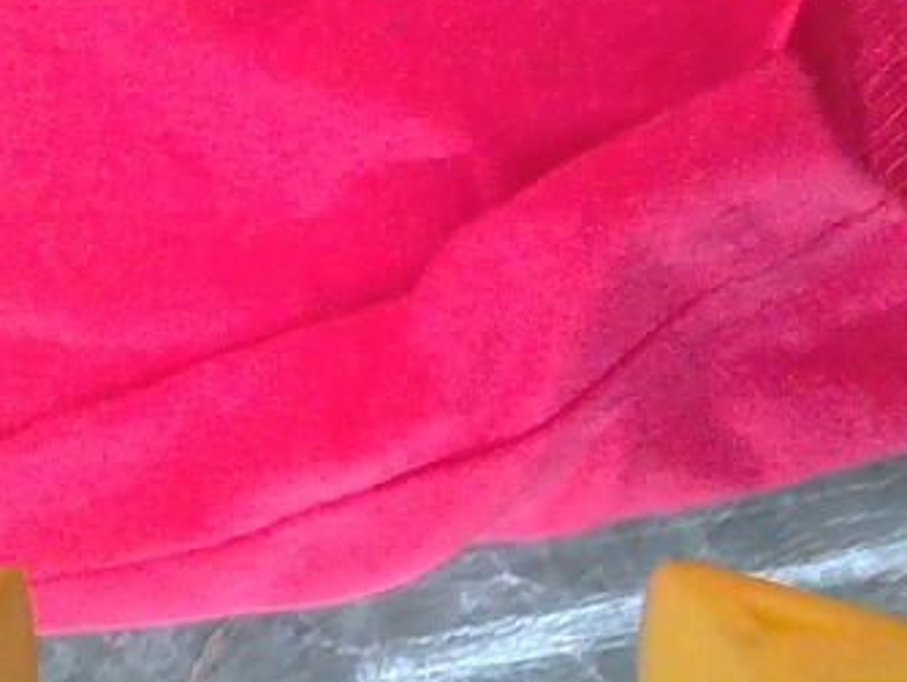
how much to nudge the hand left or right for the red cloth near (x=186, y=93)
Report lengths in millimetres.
25 millimetres left
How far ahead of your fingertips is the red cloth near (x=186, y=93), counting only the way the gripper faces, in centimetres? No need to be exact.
Approx. 10 centimetres
